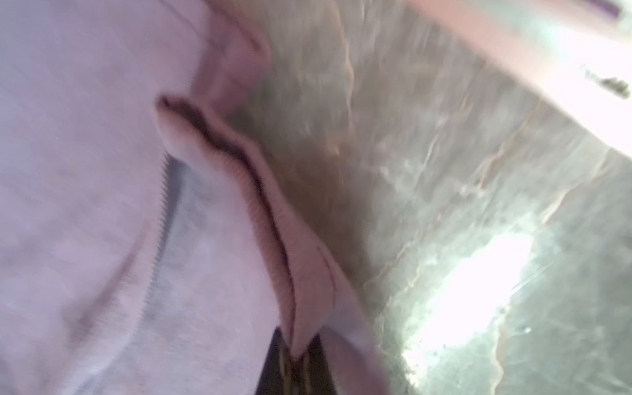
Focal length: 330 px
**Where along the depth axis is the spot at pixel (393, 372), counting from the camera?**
About 155 millimetres.

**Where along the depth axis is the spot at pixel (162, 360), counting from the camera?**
About 152 millimetres.

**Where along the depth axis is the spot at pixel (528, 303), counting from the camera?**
About 143 millimetres.

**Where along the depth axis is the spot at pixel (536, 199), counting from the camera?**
About 136 millimetres.

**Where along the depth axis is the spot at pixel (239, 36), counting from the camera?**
About 140 millimetres.

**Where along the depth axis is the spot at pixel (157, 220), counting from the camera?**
About 151 millimetres.

